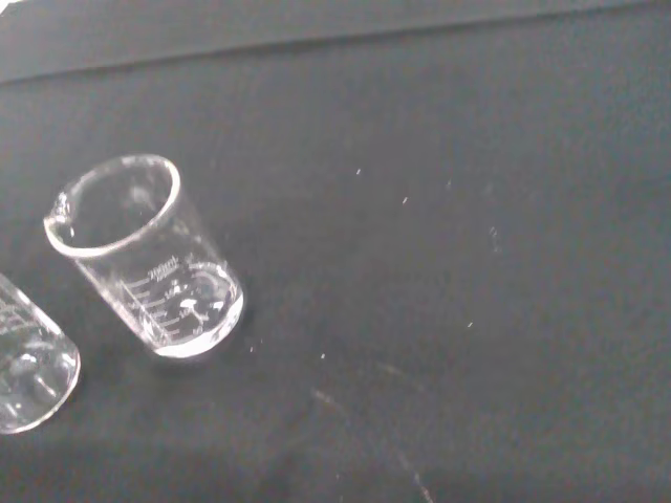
1. the depth at point (392, 110)? Measure in millimeters. Roughly is fine. Return JSON.
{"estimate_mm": 465}
2. Between point (592, 291) and point (642, 225), what's the distance? Measure in millimeters. Roughly is fine. Return JSON.
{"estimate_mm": 53}
3. What's the distance to point (127, 67) from the camera position? Measure in millimeters. Roughly is fine. Return JSON.
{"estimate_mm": 594}
4. Determine the distance from point (392, 110) to point (127, 67). Measure in millimeters. Roughly is fine. Return JSON.
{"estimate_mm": 275}
5. Work out how far point (567, 303) is from the camera's viewpoint. Measure in millimeters. Roughly is fine. Return JSON.
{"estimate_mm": 330}
6. Please tell me the depth of point (646, 231) as seen from the camera. Measure in millimeters. Roughly is fine. Return JSON.
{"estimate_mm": 348}
7. From the camera, how far is point (581, 272)? Measure in millimeters. Roughly is fine. Return JSON.
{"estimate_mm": 340}
